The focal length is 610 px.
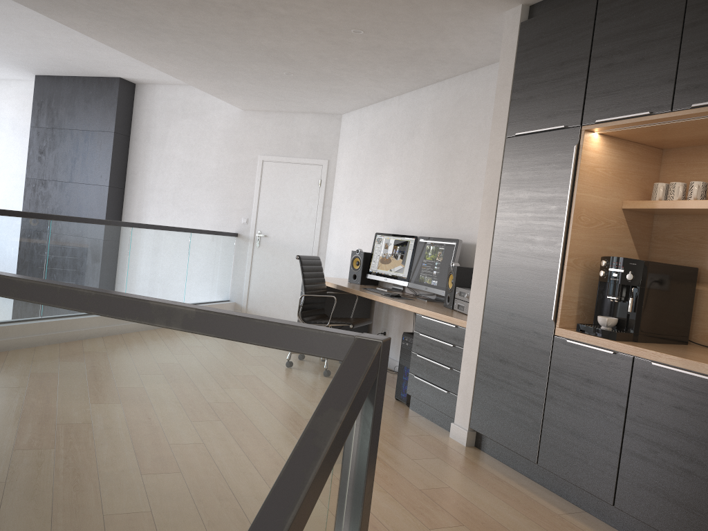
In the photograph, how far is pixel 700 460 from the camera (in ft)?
7.97

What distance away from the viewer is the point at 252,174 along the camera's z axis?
26.1 ft

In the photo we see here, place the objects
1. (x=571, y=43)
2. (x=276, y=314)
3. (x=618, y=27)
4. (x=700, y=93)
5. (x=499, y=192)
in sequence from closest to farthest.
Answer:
(x=700, y=93), (x=618, y=27), (x=571, y=43), (x=499, y=192), (x=276, y=314)

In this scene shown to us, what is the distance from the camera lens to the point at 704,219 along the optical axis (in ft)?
10.3

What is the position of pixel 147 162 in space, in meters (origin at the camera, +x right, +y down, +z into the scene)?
(-2.86, -1.42, 8.50)

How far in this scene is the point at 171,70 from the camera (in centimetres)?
634

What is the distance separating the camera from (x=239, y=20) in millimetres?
4554

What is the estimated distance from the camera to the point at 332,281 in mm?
6064

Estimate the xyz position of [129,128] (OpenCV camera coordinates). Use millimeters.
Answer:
(-3135, -1908, 8567)

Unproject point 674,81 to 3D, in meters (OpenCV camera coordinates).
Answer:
(1.41, -0.81, 2.69)

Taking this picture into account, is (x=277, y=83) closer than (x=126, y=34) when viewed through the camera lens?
No

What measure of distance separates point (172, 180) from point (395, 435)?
5753 mm

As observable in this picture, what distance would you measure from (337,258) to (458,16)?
3733mm

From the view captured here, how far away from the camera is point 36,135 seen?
8757 mm

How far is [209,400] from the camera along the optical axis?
48.2 inches

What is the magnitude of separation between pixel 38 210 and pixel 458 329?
715 cm

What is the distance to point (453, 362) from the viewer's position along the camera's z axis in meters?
3.99

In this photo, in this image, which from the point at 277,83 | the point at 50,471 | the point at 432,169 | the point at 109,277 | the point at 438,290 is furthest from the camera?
the point at 277,83

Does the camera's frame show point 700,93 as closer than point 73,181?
Yes

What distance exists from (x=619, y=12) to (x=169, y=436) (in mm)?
2899

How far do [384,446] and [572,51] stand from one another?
95.7 inches

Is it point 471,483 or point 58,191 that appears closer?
point 471,483

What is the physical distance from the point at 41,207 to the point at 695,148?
8.33m
